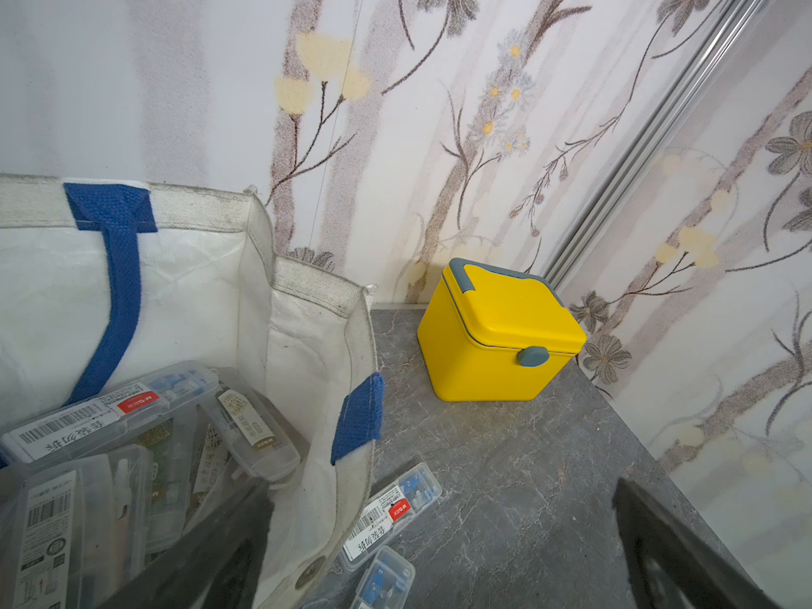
Operator: How far away is the yellow box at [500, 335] from the hand's fingertips? Give it in mm.
Robot: 342
Operator: Under 100 millimetres from my fingertips to the canvas bag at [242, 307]?
Robot: No.
Operator: In the direction the gripper is pointing, how far off is the blue strap at [361, 417]? Give it in mm.
Robot: 75
Operator: Relative to the hand, does the blue strap at [361, 417] fall on the left or right?
Robot: left
